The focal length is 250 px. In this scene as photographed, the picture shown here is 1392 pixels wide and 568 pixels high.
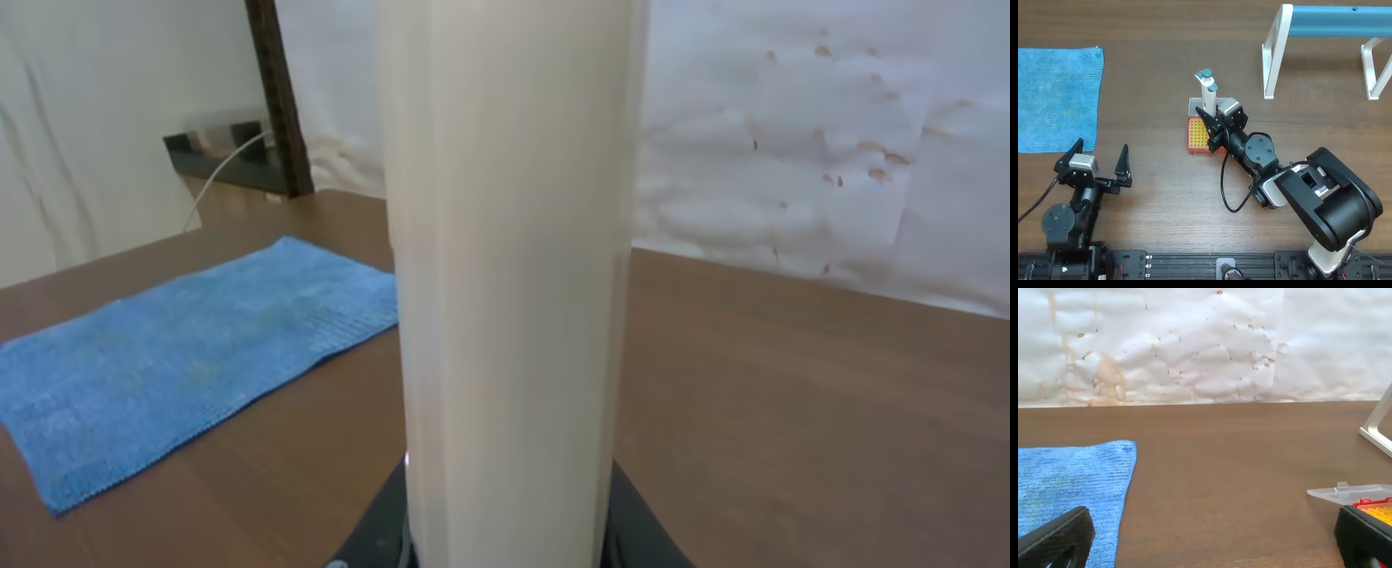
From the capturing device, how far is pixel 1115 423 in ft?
1.70

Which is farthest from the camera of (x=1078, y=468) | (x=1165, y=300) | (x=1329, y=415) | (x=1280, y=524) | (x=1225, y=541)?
(x=1329, y=415)

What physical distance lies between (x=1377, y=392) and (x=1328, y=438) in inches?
12.70

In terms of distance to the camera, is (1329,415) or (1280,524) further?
(1329,415)

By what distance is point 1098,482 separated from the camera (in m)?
0.36

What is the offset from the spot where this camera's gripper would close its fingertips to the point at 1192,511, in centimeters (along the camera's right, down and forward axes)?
(-1.8, 7.1, 22.6)

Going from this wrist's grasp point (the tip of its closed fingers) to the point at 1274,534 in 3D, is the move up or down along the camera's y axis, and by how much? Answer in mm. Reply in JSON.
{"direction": "down", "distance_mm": 90}

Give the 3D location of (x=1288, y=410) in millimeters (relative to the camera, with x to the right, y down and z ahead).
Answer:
(202, -42, 607)

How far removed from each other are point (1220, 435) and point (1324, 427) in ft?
0.76

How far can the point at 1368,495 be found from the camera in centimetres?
35.2

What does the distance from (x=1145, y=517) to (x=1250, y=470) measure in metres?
0.18

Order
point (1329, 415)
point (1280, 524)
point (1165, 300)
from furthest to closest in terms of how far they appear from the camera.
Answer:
point (1329, 415), point (1165, 300), point (1280, 524)

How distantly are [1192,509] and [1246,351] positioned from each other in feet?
1.32

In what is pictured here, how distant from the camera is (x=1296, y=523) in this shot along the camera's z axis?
1.017ft

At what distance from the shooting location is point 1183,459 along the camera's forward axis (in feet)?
1.38

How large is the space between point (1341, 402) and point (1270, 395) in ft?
0.66

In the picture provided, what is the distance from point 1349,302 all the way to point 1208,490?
0.55 meters

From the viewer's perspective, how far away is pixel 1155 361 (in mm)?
568

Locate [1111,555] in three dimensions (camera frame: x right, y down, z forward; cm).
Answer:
(-9.8, 13.3, 26.3)

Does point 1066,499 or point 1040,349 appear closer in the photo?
point 1066,499

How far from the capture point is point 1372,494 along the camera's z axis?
1.162 feet

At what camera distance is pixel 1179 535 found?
0.29 metres

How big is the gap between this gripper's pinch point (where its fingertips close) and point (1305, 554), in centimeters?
23.2

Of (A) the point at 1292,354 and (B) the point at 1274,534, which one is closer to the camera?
(B) the point at 1274,534

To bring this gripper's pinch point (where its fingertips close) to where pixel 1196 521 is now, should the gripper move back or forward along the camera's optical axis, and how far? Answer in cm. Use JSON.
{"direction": "forward", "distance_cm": 21.2}

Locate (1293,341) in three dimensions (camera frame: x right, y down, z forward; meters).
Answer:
(0.209, -0.205, 0.593)

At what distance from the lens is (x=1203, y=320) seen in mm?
545
